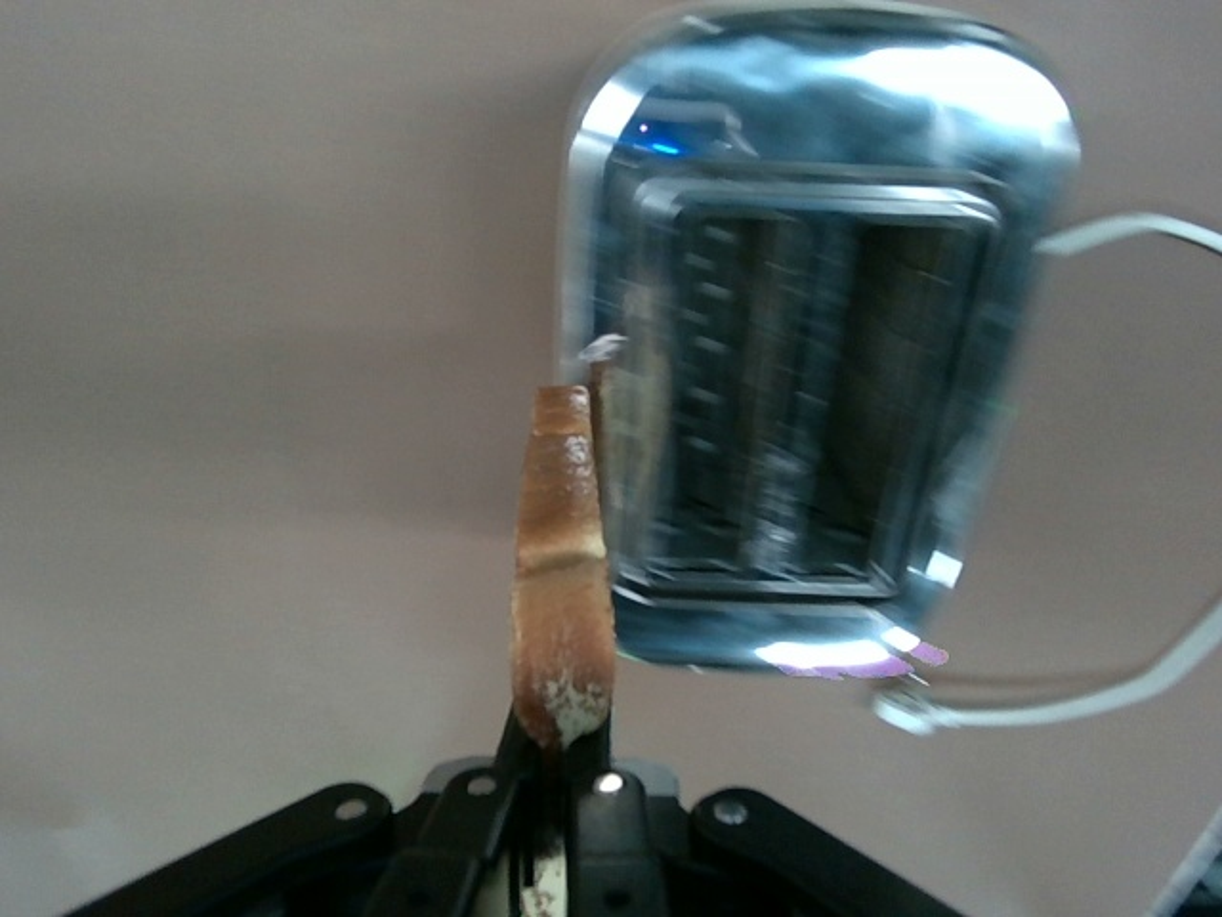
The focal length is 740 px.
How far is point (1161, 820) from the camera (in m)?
0.626
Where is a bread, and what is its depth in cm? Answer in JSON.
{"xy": [562, 650], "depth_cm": 12.8}
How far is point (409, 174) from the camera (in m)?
0.395
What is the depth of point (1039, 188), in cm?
22.3
